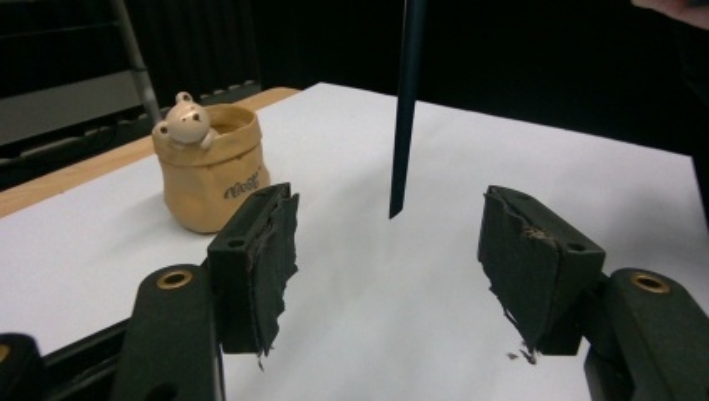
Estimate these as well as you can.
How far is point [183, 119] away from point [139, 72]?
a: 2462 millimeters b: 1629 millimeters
b: 1629 millimeters
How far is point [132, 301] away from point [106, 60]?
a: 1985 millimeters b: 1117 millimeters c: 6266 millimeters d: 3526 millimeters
a: 1985 millimeters
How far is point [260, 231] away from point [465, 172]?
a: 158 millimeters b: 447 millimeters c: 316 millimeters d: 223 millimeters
c: 316 millimeters
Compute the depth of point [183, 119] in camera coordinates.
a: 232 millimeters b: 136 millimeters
a: 232 millimeters
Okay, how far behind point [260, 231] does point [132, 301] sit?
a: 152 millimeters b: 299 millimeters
a: 152 millimeters
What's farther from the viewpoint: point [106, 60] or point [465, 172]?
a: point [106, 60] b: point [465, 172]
a: point [106, 60]
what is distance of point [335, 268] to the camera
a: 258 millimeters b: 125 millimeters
a: 258 millimeters
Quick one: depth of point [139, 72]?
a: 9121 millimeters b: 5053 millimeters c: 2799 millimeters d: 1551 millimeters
d: 1551 millimeters
